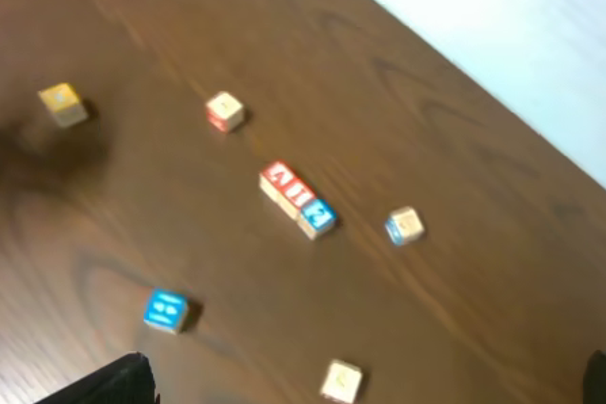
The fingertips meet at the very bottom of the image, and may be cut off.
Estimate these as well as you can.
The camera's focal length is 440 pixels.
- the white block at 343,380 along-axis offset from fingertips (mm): 255
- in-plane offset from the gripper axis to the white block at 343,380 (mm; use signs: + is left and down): [+20, +245]
